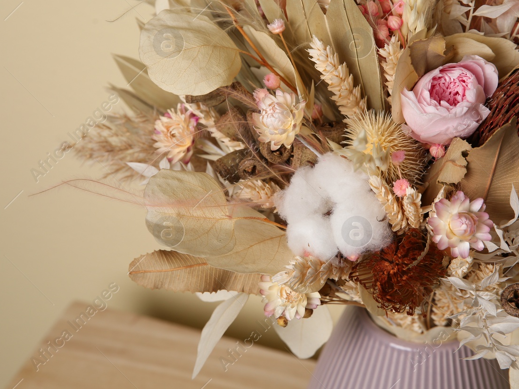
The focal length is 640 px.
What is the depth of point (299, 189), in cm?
34.5
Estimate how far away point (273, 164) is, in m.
0.370
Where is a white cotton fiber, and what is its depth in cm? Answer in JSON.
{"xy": [333, 210], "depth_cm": 34.5}
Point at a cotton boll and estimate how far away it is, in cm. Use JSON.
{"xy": [353, 210], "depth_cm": 33.5}
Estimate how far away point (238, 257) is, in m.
0.348
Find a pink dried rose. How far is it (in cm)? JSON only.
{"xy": [449, 101], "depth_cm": 33.1}
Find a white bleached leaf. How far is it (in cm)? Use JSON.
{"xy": [218, 327], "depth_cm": 40.2}
